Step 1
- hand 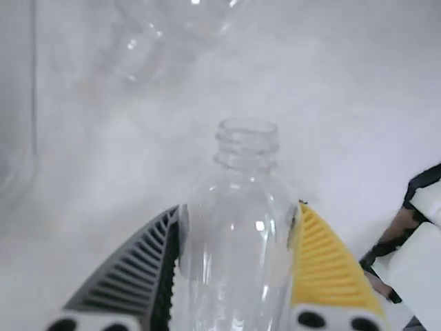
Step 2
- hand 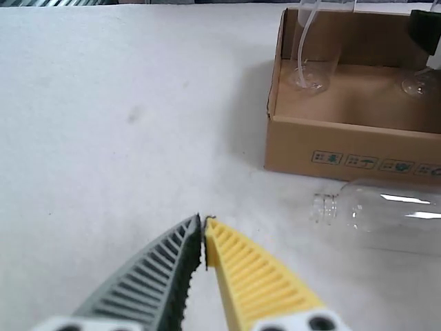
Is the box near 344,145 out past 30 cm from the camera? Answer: No.
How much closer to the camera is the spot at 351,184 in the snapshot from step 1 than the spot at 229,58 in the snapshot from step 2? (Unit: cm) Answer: 19.4
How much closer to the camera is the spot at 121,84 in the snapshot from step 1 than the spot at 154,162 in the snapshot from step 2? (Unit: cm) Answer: 15.8
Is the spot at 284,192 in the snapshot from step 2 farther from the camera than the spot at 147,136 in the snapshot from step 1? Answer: Yes.
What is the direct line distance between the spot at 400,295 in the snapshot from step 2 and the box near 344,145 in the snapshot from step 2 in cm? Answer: 10.1
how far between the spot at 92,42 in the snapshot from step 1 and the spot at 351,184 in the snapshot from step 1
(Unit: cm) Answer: 13.9
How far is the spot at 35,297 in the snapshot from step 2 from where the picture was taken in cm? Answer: 21.1
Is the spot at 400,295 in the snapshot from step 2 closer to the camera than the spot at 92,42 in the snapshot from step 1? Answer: No.
